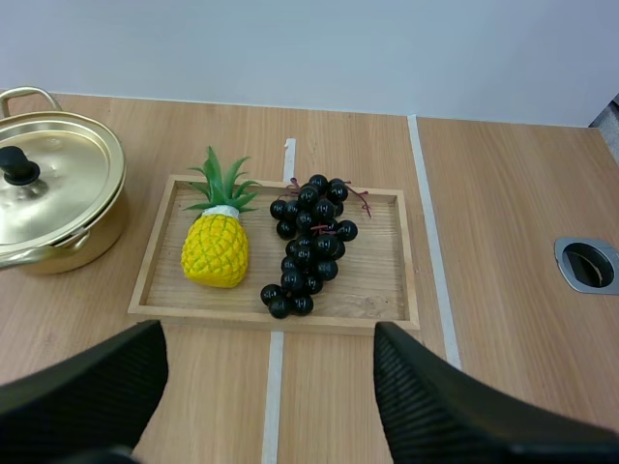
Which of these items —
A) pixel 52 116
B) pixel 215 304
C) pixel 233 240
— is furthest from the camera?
pixel 52 116

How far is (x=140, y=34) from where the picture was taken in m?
0.43

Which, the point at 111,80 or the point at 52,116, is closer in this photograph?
the point at 52,116

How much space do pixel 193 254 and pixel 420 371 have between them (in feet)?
0.89

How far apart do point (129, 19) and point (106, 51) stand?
0.06 m

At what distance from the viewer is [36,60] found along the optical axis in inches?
18.12

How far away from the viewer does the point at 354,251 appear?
1.289ft

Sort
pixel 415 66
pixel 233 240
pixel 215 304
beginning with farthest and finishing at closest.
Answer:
pixel 415 66, pixel 215 304, pixel 233 240

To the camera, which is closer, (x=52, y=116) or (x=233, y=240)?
(x=233, y=240)

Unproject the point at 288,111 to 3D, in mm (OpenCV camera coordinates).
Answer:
(-34, -169, 509)

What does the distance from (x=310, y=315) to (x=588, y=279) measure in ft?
1.00

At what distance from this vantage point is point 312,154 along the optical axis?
1.547ft

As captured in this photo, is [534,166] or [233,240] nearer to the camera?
[233,240]

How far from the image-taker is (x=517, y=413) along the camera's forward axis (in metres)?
0.06

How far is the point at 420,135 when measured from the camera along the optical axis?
1.643ft

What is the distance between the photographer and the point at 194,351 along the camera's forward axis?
0.34m

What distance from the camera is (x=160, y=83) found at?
486 mm

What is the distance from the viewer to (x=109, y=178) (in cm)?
34.1

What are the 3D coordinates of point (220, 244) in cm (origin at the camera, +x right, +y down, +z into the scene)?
(-8.1, 0.7, 32.5)

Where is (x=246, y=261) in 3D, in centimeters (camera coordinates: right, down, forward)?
(-6.3, 2.4, 34.8)

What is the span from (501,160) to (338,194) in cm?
25.3

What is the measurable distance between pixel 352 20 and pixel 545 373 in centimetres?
41.2

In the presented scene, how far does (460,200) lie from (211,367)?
33.2cm
